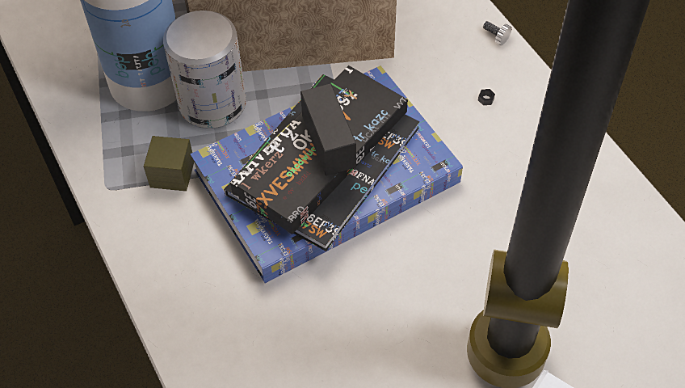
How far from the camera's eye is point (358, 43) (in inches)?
42.40

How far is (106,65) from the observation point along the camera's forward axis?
3.349 ft

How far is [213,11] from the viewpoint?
39.39 inches

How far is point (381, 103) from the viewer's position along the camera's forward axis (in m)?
0.987

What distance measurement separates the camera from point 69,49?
1.117 metres

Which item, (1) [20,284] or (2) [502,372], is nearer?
(2) [502,372]

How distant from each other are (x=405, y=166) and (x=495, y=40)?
216mm

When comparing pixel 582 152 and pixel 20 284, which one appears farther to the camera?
pixel 20 284

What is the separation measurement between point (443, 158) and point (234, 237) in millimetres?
225

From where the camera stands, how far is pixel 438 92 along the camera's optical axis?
1075 millimetres

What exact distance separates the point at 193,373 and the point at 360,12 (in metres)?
0.416

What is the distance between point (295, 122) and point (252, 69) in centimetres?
14.7

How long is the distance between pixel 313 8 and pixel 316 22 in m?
0.021

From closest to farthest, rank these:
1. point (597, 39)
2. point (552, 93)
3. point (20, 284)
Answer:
1. point (597, 39)
2. point (552, 93)
3. point (20, 284)

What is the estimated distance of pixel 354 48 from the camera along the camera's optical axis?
1084 mm

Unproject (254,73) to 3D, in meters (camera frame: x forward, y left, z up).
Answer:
(1.093, 0.099, 0.135)

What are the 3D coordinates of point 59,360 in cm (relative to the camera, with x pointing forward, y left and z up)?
(191.0, 55.4, -32.7)

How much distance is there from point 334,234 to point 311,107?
124 mm

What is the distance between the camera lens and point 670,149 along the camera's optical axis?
7.141 ft

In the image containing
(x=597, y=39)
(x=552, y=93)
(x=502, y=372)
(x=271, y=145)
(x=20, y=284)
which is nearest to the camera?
(x=597, y=39)

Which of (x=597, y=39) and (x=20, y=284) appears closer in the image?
(x=597, y=39)

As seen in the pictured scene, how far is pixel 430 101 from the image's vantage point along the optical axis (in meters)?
1.068

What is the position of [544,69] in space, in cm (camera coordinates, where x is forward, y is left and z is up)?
(109.2, -22.6, 14.0)
